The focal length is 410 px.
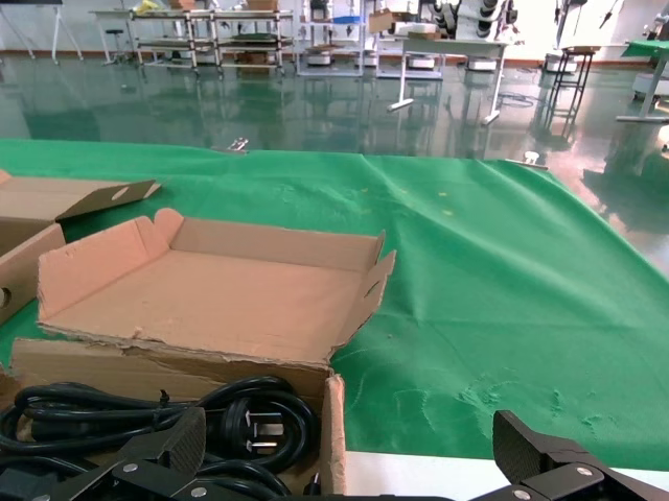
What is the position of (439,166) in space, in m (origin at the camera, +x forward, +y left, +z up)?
(0.659, -0.166, 0.139)

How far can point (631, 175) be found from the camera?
7.595 ft

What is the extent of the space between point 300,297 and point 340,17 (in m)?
4.357

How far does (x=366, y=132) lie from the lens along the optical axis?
9.844ft

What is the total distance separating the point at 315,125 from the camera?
3.123m

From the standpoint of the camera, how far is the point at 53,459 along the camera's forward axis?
23.4 cm

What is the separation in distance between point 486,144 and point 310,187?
249.5 cm

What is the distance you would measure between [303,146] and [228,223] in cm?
244.5

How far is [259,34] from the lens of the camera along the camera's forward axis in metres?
4.184

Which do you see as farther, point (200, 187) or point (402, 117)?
point (402, 117)

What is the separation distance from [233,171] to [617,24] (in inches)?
189.25

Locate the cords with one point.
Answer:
(241, 419)

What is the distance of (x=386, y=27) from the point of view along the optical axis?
2.790 meters

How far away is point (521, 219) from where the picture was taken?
50.8cm

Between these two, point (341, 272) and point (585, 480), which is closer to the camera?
point (585, 480)

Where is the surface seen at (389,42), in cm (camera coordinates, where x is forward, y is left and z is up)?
(285.3, -36.9, 147.6)

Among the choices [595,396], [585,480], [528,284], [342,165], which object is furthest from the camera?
[342,165]

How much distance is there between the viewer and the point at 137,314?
12.79 inches
